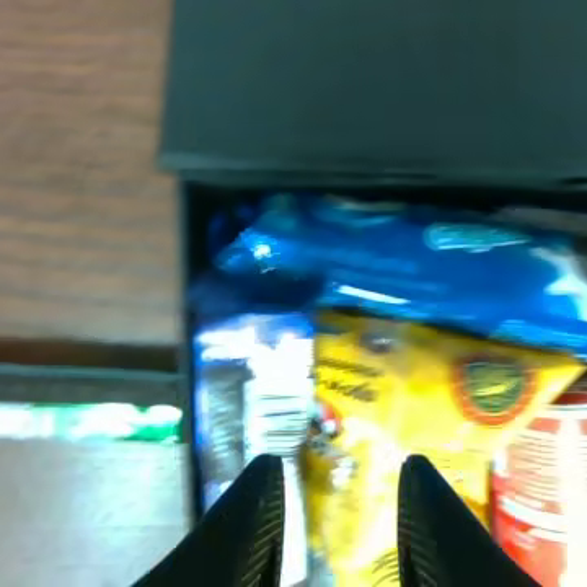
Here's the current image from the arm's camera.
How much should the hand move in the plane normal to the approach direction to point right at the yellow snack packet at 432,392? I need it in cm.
Right: 2.9 cm, down: 2.2 cm

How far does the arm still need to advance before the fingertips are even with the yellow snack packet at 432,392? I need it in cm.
5.7 cm

